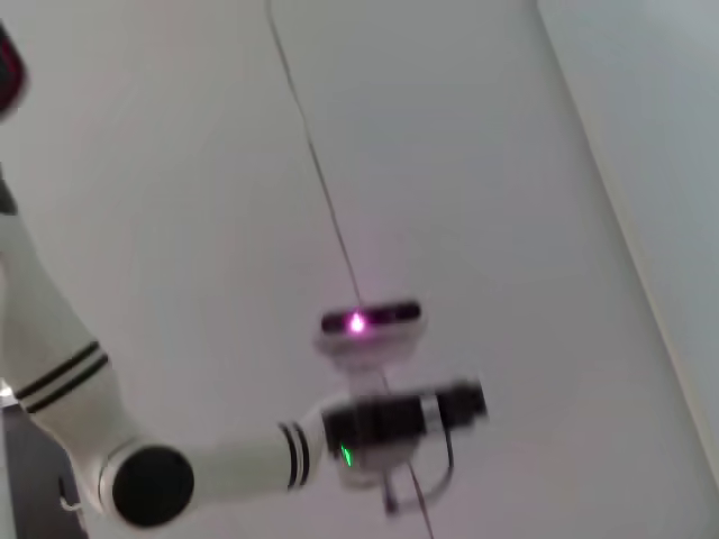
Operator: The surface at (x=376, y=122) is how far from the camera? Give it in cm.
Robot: Somewhere near 95.6 cm.
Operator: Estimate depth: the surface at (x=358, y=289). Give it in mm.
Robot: 920 mm from the camera.
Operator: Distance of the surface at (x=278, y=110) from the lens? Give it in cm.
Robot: Somewhere near 93.9 cm.
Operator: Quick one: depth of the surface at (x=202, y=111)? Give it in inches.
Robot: The depth is 36.4 in.
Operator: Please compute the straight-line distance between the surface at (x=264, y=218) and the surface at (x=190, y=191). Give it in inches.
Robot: They're about 4.1 in apart.
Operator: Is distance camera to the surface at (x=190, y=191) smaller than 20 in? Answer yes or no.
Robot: No.
